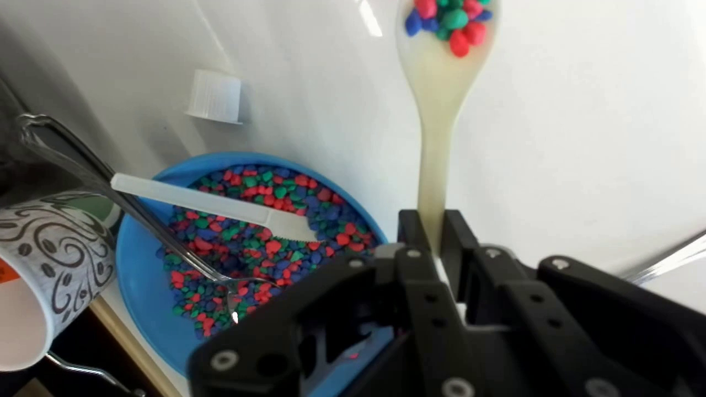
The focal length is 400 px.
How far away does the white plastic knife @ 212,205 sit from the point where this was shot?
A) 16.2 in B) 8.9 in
B) 8.9 in
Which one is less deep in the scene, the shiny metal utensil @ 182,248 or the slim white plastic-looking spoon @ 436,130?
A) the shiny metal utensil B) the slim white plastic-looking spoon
B) the slim white plastic-looking spoon
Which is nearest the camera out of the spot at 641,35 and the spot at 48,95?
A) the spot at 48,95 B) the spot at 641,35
B) the spot at 641,35
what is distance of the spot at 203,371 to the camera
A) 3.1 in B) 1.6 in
A) 3.1 in
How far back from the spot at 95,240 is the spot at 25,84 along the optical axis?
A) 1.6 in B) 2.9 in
A) 1.6 in
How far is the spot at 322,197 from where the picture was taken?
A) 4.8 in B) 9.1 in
B) 9.1 in
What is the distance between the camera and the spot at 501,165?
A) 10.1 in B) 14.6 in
A) 10.1 in
